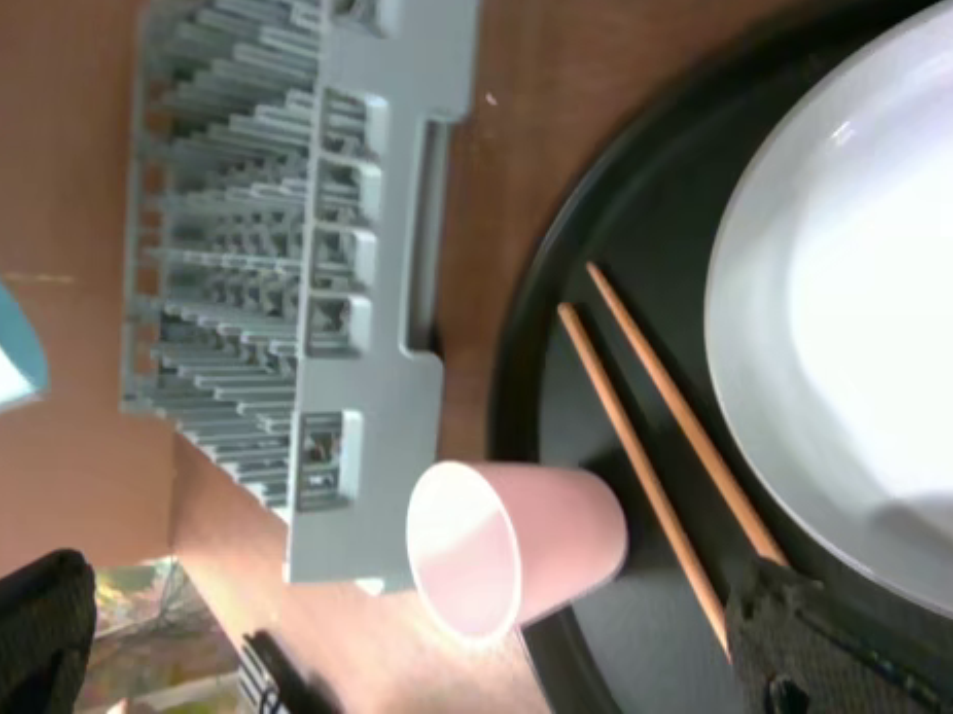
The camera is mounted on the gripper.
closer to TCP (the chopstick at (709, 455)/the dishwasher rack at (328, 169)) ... chopstick
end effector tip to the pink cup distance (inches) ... 7.2
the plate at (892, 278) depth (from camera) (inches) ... 9.1
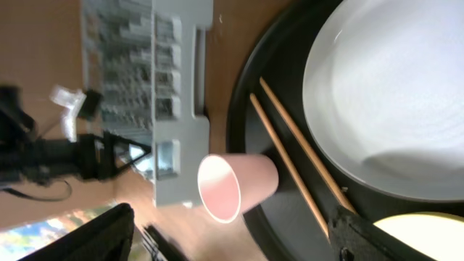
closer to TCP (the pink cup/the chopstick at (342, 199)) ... pink cup
